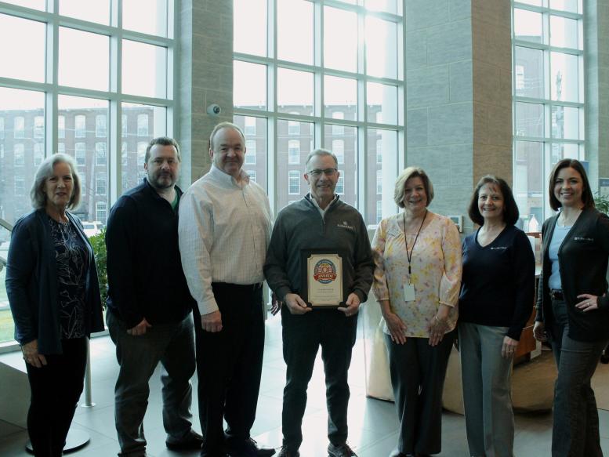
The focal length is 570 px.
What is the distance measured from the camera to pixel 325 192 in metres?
3.15

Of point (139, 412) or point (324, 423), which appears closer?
point (139, 412)

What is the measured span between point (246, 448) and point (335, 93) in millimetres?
7178

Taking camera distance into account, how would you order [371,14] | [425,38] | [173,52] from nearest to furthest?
[425,38], [173,52], [371,14]

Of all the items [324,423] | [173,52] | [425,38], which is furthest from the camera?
[173,52]

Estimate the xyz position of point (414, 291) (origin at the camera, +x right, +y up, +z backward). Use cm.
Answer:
(61, -35, -317)

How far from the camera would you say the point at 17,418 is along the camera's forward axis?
3.94m

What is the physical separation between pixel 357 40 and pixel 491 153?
183 inches

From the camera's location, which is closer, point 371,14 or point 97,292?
point 97,292

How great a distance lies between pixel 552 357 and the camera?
576 cm

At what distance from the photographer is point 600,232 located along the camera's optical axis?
2.82 metres

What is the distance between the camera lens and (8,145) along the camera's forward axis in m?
6.58

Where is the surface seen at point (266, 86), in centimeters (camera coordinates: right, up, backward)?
(-57, 217, -878)

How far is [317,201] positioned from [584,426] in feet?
6.07

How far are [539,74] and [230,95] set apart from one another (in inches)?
316

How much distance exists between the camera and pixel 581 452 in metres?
2.93

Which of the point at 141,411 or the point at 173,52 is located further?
the point at 173,52

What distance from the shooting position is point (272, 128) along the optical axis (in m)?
8.73

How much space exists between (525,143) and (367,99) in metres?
4.36

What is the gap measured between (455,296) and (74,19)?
5876mm

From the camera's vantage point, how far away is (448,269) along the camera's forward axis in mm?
3140

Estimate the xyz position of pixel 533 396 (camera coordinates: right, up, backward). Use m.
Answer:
(1.74, -1.27, -4.26)

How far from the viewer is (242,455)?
3.34m
